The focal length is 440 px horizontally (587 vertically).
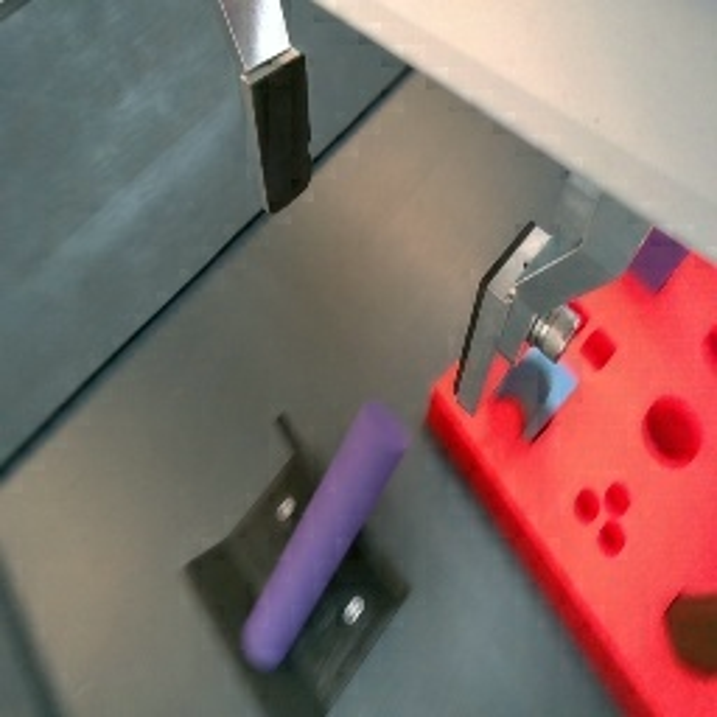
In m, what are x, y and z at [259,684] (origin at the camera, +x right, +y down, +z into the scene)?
(-0.059, 0.159, 0.282)

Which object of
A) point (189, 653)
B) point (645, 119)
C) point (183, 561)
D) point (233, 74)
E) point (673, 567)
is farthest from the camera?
point (233, 74)

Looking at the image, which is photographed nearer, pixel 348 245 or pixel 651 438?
pixel 651 438

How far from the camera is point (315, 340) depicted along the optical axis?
0.394 metres

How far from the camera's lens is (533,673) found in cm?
30.2

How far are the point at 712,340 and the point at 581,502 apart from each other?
0.151 m

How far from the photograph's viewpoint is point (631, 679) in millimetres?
258

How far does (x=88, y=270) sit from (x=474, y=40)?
39.6cm

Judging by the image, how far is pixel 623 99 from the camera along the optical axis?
62 mm

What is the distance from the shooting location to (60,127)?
359 millimetres

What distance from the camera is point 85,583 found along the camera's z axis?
0.340 metres

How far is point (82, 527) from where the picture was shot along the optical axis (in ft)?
1.162

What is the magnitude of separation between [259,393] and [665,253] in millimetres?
322

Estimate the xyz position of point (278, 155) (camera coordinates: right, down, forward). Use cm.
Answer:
(-2.5, -5.3, 15.2)

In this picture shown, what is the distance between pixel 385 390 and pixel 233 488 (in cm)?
13.9

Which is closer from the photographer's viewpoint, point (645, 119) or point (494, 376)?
point (645, 119)

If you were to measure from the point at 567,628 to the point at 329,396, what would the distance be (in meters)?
0.221

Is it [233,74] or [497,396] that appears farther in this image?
[233,74]

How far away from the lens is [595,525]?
0.930 ft

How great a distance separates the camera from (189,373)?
0.391 meters

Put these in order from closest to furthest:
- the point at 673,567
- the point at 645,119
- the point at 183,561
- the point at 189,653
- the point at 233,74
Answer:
the point at 645,119, the point at 673,567, the point at 189,653, the point at 183,561, the point at 233,74

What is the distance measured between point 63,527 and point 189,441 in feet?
0.368

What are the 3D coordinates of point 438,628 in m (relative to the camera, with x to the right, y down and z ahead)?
(0.064, 0.147, 0.315)
